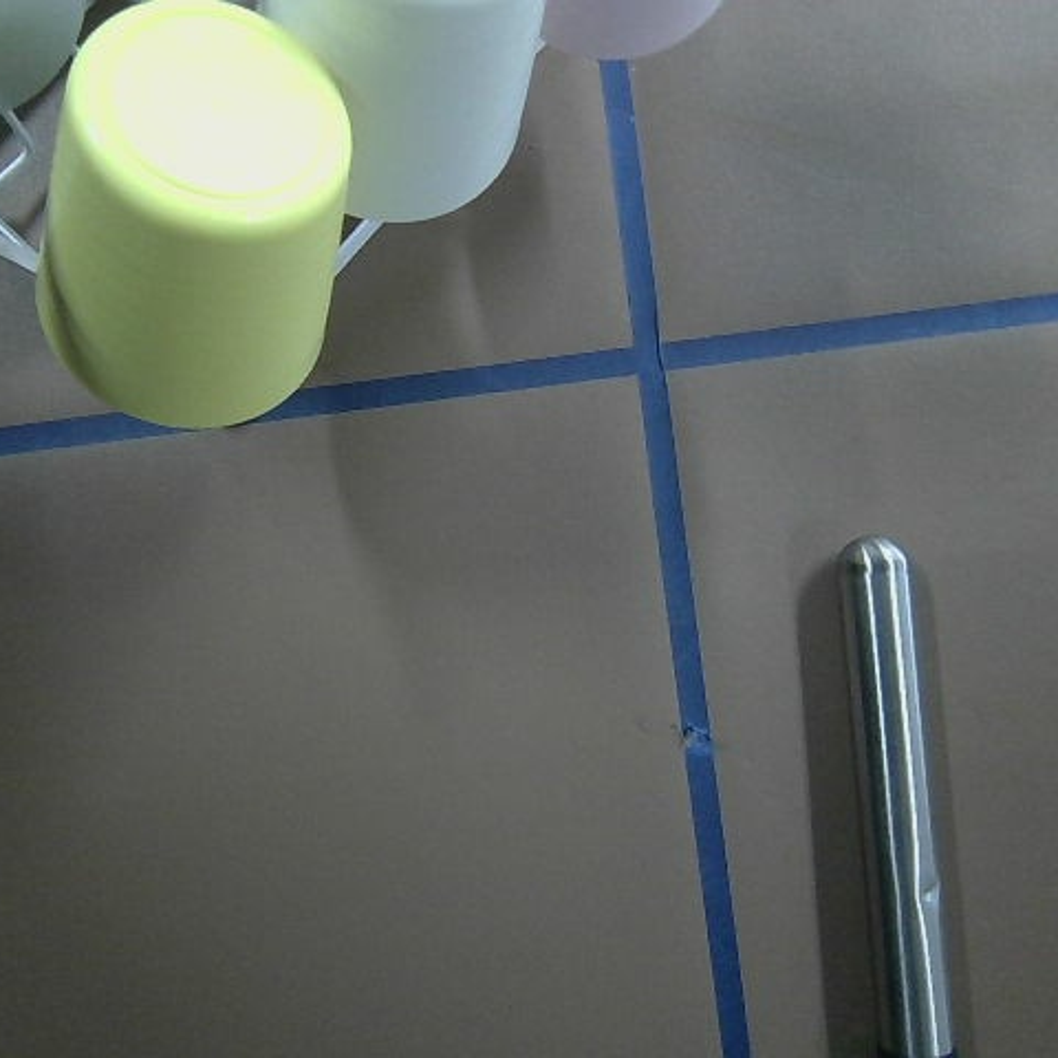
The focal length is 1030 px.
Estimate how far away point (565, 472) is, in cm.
35.7
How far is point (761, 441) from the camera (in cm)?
35.7
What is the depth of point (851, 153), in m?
0.356
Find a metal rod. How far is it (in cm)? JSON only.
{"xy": [893, 750], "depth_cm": 34.2}
